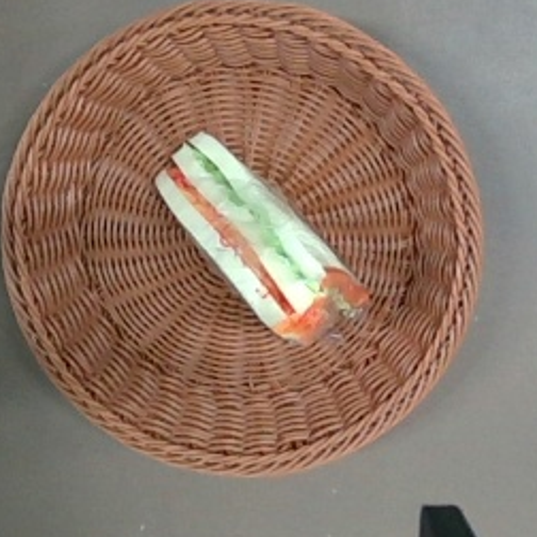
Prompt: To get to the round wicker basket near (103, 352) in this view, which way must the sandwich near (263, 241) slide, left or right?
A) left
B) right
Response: A) left

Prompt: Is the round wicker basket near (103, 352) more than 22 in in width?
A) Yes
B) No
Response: B) No

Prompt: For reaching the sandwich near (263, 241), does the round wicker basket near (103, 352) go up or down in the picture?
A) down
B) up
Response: B) up

